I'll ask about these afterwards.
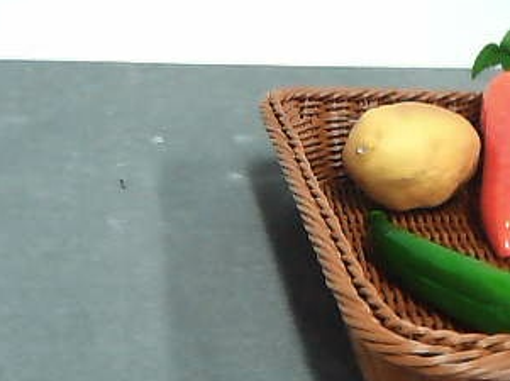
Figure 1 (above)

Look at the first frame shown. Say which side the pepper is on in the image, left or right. right
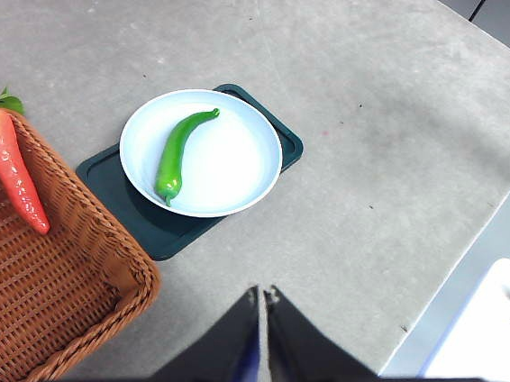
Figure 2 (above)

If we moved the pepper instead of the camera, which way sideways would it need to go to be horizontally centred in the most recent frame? right
